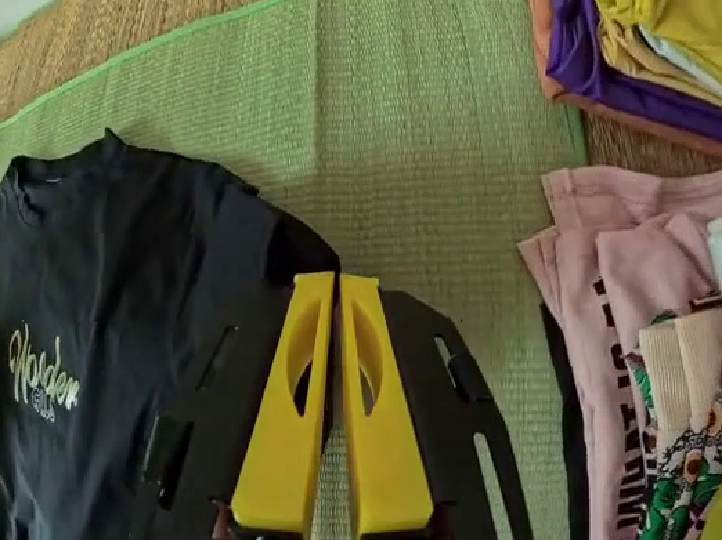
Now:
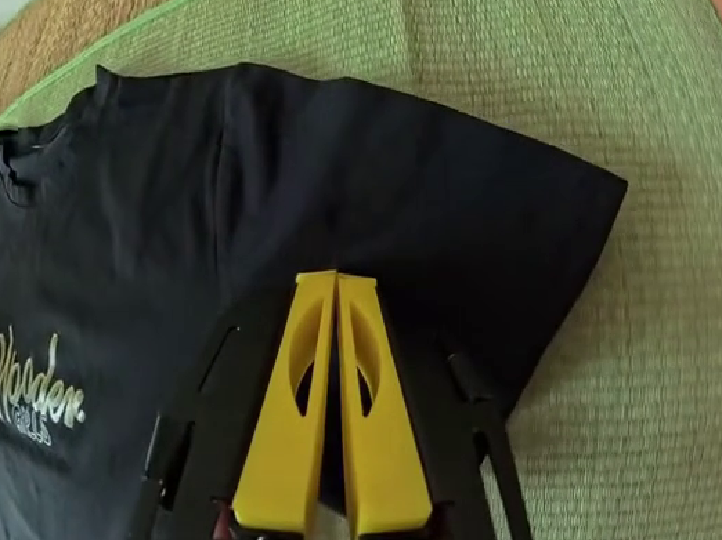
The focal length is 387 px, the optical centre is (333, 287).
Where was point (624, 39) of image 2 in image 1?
[471, 78]
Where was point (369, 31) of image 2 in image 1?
[294, 79]
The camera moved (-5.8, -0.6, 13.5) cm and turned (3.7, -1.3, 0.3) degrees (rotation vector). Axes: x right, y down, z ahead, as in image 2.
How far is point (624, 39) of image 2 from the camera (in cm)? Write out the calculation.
In image 1: (471, 78)
Lens distortion: too large to triangulate
Depth by eye ≈ 17.6 cm
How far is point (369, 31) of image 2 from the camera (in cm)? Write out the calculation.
In image 1: (294, 79)
Lens distortion: too large to triangulate
Depth by eye ≈ 23.9 cm
